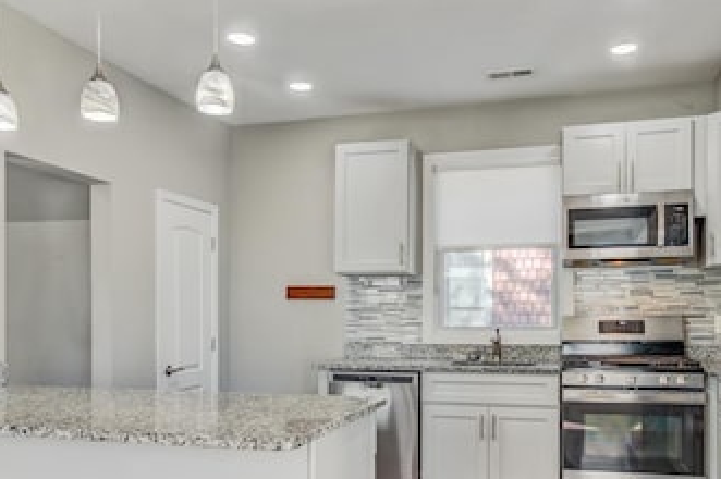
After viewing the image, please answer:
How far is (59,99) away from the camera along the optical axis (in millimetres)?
3420

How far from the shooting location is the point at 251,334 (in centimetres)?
495

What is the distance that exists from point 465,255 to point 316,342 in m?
1.27

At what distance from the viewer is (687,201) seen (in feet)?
12.4

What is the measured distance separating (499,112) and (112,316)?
112 inches

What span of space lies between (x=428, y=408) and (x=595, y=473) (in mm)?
1050

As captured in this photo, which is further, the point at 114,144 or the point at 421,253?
the point at 421,253

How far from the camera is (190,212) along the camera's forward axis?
14.9 feet

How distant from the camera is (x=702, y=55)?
12.0ft

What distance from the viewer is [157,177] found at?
13.8 ft

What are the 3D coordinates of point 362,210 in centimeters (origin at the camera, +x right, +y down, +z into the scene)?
(2, -19, 449)

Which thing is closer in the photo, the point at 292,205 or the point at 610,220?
the point at 610,220

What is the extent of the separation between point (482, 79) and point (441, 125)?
66 centimetres

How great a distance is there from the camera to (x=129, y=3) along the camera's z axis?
3.11 metres

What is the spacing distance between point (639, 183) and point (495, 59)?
1167 mm

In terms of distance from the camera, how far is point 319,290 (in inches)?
190

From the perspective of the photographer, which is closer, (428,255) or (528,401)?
(528,401)

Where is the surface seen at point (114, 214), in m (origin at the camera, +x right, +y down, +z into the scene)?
(-1.40, -0.13, 3.78)

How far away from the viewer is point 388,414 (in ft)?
13.3

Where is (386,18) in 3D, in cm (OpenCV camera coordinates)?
(13, -106, 323)

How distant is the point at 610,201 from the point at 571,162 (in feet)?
1.17
